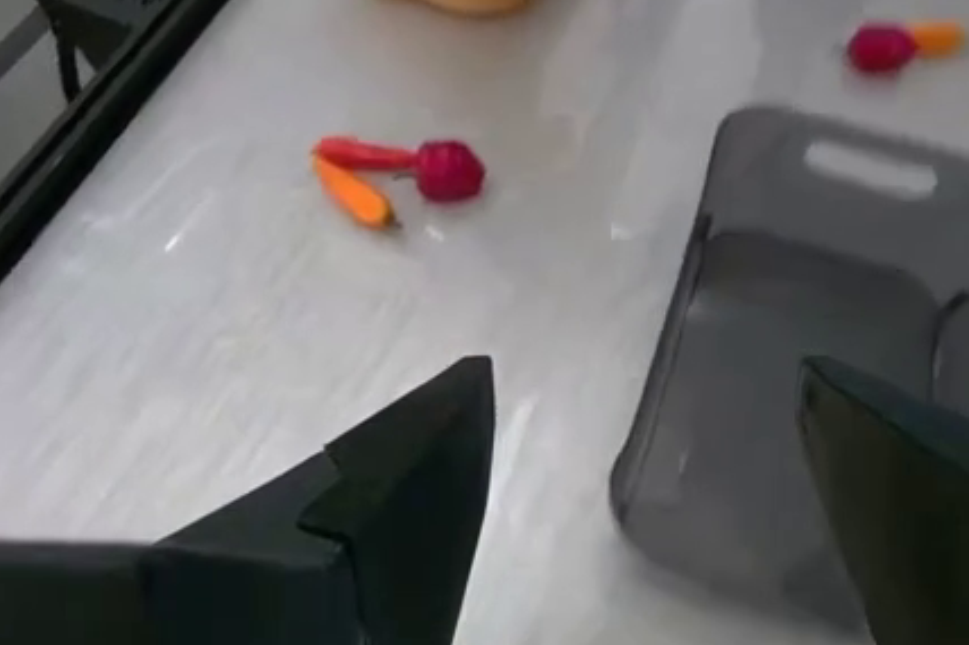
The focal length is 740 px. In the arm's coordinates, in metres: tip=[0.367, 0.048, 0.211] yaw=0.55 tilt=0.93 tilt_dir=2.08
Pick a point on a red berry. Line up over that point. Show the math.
Red berry: pixel (447, 166)
Where the gripper would land: (576, 619)
Gap right in the picture: about -0.068 m
Gap up in the picture: about 0.201 m
Picture right, in the arm's axes = (cos(yaw), sin(yaw)) = (cos(0.55), sin(0.55)) = (0.853, 0.523)
Picture up, in the arm's axes = (-sin(yaw), cos(yaw)) = (-0.523, 0.853)
Move = gap right * picture right + gap up * picture up = -0.068 * (0.853, 0.523) + 0.201 * (-0.523, 0.853) = (-0.163, 0.136) m
Target = tip + move = (0.367, 0.048) + (-0.163, 0.136) = (0.204, 0.184) m
Length of the move = sqrt((-0.163)^2 + 0.136^2) = 0.212 m
Lined up before the move (within 0.02 m)? 0.212 >= 0.02, so no
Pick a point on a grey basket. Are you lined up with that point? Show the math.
Grey basket: pixel (888, 277)
Where the gripper would land: (576, 619)
Gap right in the picture: about 0.152 m
Gap up in the picture: about 0.154 m
Picture right, in the arm's axes = (cos(yaw), sin(yaw)) = (cos(0.55), sin(0.55)) = (0.853, 0.523)
Picture up, in the arm's axes = (-sin(yaw), cos(yaw)) = (-0.523, 0.853)
Move = gap right * picture right + gap up * picture up = 0.152 * (0.853, 0.523) + 0.154 * (-0.523, 0.853) = (0.049, 0.211) m
Target = tip + move = (0.367, 0.048) + (0.049, 0.211) = (0.416, 0.259) m
Length of the move = sqrt(0.049^2 + 0.211^2) = 0.217 m
Lined up (within 0.02 m)? 0.217 >= 0.02, so no
